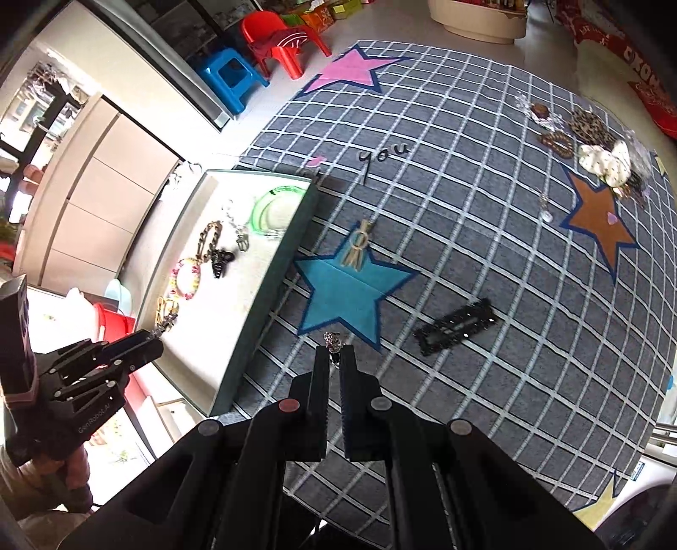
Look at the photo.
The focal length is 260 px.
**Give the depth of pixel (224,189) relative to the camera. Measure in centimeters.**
about 35.9 centimeters

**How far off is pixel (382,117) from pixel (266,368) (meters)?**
about 0.359 meters

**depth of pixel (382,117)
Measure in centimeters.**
about 30.4 centimeters

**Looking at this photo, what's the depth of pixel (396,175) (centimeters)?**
about 27.4 centimeters

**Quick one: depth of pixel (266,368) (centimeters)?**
about 26.9 centimeters

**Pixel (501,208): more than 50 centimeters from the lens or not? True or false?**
false

